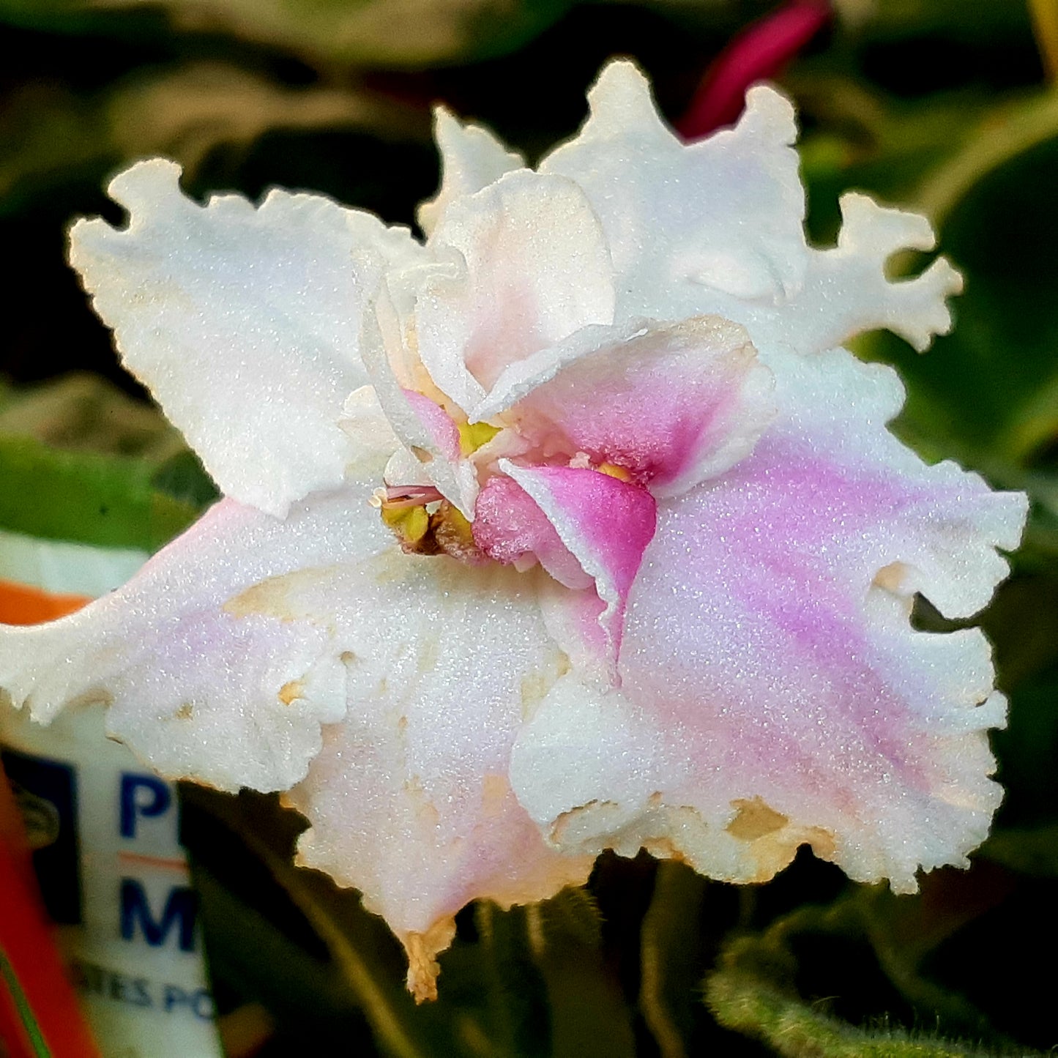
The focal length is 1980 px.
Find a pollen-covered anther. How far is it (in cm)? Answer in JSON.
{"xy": [427, 523], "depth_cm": 10.1}
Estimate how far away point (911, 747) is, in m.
0.100
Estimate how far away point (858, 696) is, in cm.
10.0
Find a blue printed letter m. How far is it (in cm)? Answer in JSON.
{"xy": [152, 924], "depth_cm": 12.3}
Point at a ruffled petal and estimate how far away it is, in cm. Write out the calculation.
Location: (796, 659)
Endpoints: (668, 854), (918, 460)
Size in pixels = √((918 - 668)² + (854 - 460)²) = 467 px
Physical size ≈ 2.4 cm
Depth = focal length · physical size / size in pixels = 1980 · 2.4 / 467 = 10.2 cm
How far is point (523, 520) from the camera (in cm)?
9.9
